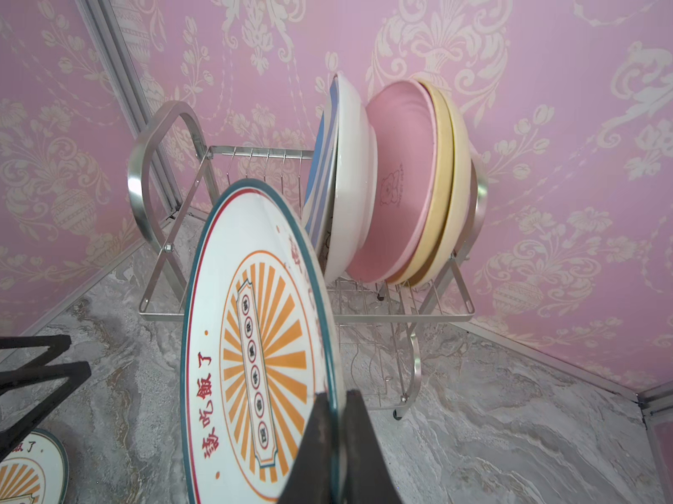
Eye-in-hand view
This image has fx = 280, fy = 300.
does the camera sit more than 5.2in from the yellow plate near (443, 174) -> yes
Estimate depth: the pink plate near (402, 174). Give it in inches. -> 11.6in
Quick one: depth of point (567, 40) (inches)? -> 12.1in
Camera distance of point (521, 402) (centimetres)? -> 54.3cm
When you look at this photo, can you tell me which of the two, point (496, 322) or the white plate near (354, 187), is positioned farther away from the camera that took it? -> point (496, 322)
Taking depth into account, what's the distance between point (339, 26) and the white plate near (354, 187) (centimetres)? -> 30.0cm
